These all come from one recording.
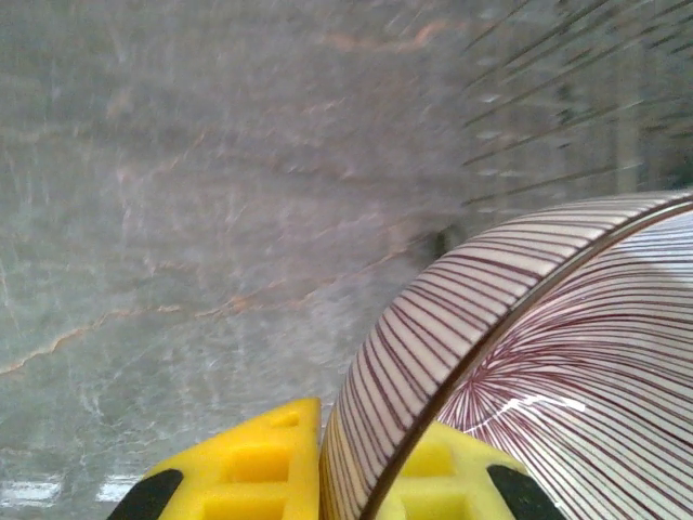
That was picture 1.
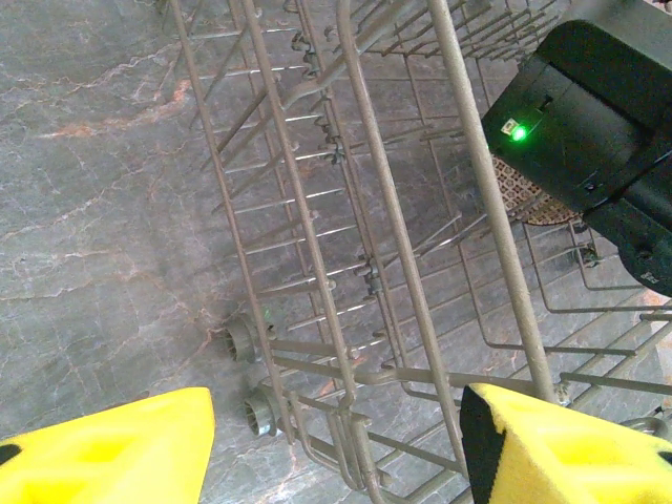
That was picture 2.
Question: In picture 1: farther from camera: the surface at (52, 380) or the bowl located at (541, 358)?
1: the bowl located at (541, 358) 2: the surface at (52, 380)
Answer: 2: the surface at (52, 380)

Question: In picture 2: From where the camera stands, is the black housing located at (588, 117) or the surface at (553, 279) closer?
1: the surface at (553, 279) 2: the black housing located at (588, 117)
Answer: 2: the black housing located at (588, 117)

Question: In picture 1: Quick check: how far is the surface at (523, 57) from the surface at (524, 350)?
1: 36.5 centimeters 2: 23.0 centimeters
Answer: 1: 36.5 centimeters

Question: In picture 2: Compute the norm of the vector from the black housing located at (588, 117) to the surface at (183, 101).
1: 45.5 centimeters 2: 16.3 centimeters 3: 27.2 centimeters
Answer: 3: 27.2 centimeters

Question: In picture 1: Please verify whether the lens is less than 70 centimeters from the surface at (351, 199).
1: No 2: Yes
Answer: 2: Yes

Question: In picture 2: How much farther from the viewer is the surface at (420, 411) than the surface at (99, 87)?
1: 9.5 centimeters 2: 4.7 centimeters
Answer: 1: 9.5 centimeters

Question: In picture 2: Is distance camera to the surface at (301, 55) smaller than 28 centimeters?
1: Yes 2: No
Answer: 2: No

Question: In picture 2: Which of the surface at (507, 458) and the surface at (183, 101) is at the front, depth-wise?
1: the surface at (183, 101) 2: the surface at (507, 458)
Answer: 2: the surface at (507, 458)

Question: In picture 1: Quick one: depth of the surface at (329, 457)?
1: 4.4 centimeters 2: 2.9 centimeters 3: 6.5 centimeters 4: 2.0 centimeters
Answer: 3: 6.5 centimeters

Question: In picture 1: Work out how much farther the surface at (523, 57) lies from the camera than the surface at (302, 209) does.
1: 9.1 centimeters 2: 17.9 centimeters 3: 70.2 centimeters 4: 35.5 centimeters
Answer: 1: 9.1 centimeters

